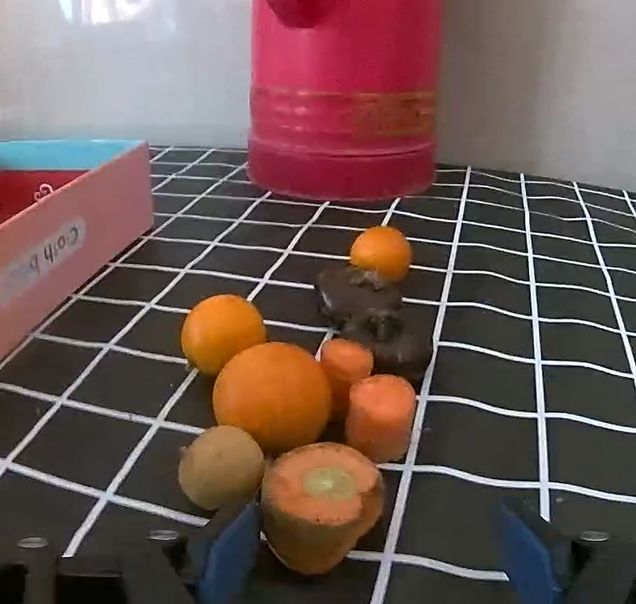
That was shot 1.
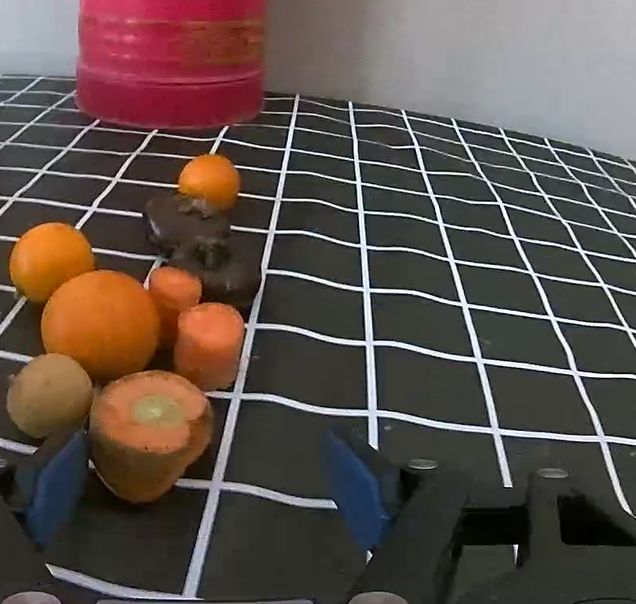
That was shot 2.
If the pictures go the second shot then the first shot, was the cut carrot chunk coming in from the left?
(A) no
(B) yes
(B)
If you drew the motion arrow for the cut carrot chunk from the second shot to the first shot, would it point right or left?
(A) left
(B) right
(B)
